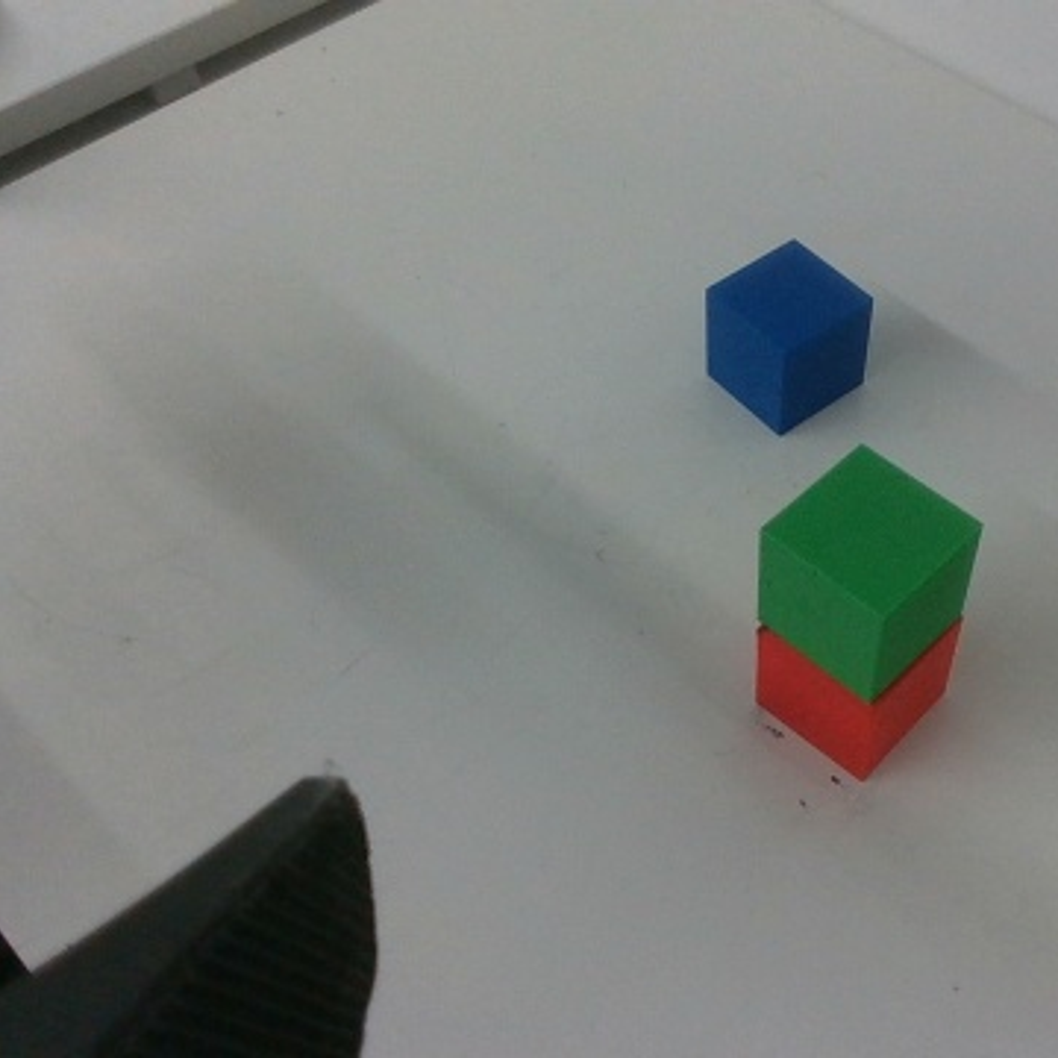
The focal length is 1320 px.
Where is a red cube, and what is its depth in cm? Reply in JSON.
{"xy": [850, 700], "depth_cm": 44.0}
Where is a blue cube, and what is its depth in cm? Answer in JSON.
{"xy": [789, 330], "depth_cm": 54.5}
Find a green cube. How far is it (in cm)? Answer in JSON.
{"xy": [871, 568], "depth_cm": 39.9}
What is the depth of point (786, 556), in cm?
40.9
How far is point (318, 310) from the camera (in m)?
0.622
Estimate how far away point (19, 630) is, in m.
0.512
